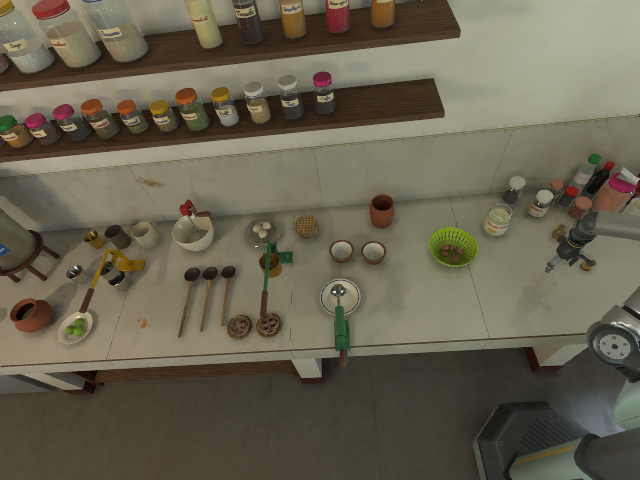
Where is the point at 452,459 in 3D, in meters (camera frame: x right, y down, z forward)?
(0.685, 1.135, 1.931)

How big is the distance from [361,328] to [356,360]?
861mm

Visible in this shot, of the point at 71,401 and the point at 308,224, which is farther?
the point at 71,401

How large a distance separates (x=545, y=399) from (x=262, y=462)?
1.58 meters

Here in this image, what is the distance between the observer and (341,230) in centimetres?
179.1

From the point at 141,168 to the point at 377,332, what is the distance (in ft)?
4.05

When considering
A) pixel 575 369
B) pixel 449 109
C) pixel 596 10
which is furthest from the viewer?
pixel 575 369

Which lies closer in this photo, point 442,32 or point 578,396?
point 442,32

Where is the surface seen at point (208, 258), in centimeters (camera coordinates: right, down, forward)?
(-53.2, 8.8, 178.2)

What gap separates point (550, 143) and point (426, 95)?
0.69 metres

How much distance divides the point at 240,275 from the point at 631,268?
1.64 metres

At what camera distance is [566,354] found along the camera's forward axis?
188.3 cm

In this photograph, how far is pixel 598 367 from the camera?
2.10 metres

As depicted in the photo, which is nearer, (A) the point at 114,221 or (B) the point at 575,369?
(A) the point at 114,221

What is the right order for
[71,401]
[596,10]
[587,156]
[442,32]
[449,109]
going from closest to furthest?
[442,32], [596,10], [449,109], [587,156], [71,401]

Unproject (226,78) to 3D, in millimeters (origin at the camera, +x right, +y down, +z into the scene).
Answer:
(-329, -568, 1313)

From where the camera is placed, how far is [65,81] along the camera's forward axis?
3.598 feet

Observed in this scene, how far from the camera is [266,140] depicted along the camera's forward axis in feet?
5.05

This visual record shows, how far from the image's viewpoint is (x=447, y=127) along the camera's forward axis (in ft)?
4.94

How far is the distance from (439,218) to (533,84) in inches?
25.76

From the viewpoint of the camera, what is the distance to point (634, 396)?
944mm

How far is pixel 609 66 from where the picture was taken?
1304mm

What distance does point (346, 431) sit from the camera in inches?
81.05
